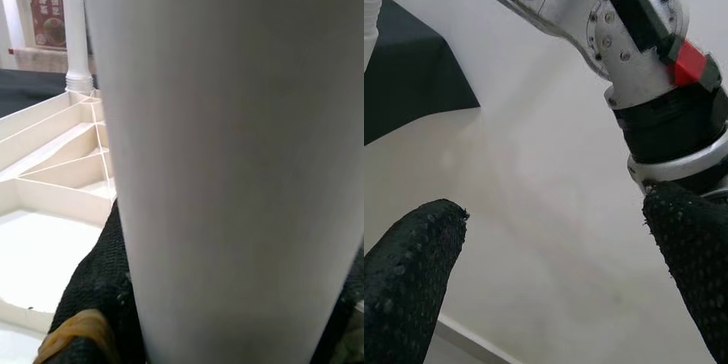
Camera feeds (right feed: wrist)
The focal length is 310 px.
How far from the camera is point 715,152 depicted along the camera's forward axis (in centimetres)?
16.8

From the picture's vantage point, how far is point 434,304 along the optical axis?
0.255 ft

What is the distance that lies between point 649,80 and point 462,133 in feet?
1.385

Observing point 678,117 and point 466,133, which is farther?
point 466,133

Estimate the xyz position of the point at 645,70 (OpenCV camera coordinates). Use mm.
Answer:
(52, -59, 164)

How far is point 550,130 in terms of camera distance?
500mm

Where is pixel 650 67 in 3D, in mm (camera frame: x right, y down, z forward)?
(54, -60, 162)

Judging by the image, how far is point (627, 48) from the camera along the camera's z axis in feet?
0.537

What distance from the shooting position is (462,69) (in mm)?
486

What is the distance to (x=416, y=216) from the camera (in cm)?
7.9

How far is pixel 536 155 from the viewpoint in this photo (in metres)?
0.526

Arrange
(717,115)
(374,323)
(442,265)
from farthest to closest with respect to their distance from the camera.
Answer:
(717,115) → (442,265) → (374,323)

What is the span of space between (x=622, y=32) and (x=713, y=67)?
5.0 centimetres

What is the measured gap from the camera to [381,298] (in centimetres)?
5.7

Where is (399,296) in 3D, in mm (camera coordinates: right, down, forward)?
(-29, 23, 61)

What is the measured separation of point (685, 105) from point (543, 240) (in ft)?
1.551

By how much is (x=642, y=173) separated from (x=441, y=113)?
0.426 m

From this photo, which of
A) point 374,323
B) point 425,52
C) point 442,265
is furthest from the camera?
point 425,52

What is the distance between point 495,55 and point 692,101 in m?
0.370

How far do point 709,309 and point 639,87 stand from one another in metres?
0.127

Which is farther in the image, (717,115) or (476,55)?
(476,55)

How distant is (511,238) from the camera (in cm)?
62.1

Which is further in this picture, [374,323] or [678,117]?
[678,117]
